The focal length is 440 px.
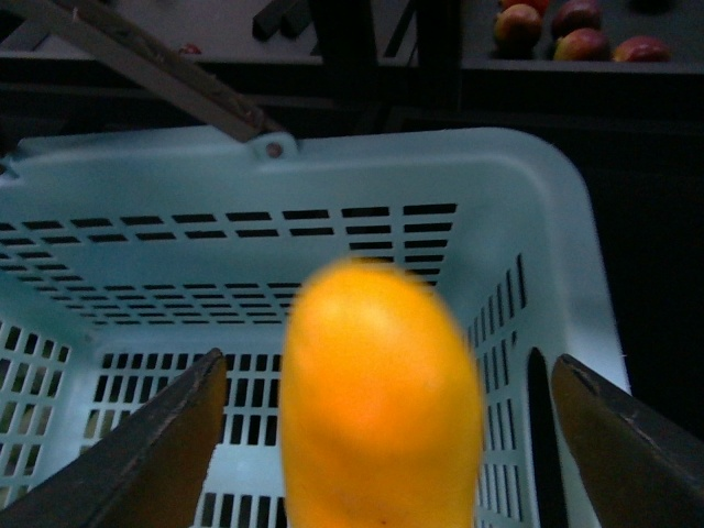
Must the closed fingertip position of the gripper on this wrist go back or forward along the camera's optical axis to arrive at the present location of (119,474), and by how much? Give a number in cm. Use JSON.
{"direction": "back", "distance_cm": 3.7}

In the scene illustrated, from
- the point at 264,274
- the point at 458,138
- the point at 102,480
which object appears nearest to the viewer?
the point at 102,480

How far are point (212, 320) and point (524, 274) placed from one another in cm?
24.8

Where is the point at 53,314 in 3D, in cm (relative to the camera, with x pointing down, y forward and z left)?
(3.5, 33.6, 23.2)

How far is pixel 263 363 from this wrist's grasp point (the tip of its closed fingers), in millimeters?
276

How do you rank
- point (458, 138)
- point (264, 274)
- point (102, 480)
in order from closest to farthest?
point (102, 480), point (458, 138), point (264, 274)

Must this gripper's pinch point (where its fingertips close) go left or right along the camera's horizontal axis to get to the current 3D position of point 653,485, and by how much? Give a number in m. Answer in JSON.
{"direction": "right", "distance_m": 0.041}

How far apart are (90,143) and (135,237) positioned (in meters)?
0.060

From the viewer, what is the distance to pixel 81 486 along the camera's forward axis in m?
0.061

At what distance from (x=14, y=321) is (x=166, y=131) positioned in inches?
8.80

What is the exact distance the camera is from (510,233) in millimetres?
199

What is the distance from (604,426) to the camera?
0.267 ft

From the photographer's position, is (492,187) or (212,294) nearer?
(492,187)

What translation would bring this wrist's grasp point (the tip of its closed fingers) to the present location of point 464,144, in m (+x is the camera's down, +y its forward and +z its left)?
(-0.076, 0.086, -0.040)

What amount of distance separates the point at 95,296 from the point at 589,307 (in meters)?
0.317

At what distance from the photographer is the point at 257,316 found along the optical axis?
0.336 metres

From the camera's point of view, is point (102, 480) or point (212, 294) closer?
point (102, 480)

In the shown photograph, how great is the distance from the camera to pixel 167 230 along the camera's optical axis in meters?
0.236

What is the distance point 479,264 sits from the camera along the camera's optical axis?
23.5cm

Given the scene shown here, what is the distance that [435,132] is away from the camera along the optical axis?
0.628ft

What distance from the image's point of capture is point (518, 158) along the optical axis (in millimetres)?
181

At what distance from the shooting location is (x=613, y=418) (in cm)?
7.9

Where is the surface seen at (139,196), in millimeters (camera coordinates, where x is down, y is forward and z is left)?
(-36, 212, 104)

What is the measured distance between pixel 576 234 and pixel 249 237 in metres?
0.159

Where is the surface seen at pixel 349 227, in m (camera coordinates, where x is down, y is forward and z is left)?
(-0.022, 0.227, 0.002)

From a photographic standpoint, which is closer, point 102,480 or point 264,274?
point 102,480

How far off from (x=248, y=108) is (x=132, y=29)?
46mm
